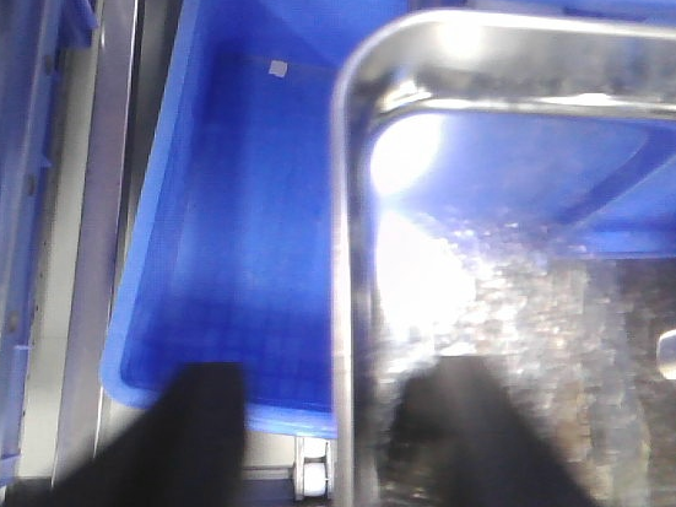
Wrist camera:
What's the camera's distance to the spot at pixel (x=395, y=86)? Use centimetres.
15.0 centimetres
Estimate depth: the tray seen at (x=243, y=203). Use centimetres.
70.4 centimetres
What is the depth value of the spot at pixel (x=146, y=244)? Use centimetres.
43.5 centimetres
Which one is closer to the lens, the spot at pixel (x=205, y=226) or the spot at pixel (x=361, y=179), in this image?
The spot at pixel (x=361, y=179)
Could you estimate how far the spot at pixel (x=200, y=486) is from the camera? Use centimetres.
8.3 centimetres
